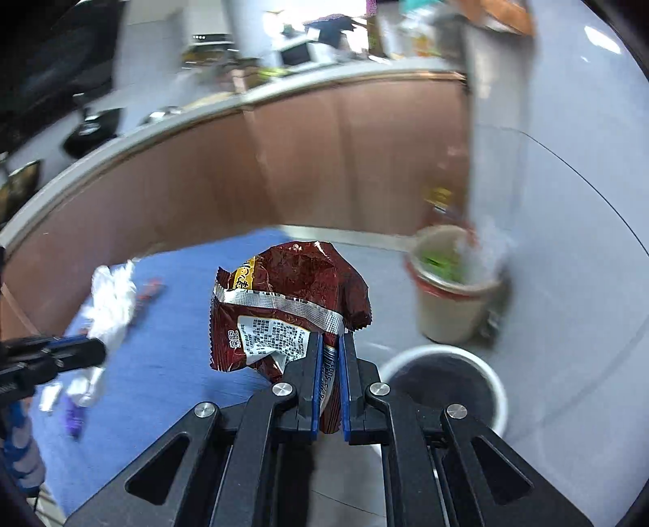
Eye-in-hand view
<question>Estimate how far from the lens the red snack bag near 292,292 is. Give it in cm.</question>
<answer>It's roughly 13.6 centimetres from the lens.</answer>
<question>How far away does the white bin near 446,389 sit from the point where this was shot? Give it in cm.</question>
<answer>The camera is 45.3 centimetres from the white bin near 446,389.</answer>
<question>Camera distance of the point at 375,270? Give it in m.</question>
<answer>The depth is 1.037 metres.</answer>
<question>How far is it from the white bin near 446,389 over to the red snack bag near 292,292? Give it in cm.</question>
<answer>I'd say 47.6 centimetres.</answer>
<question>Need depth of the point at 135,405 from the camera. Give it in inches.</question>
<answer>8.4 inches from the camera.</answer>
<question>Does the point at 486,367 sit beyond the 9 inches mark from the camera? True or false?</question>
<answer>true</answer>
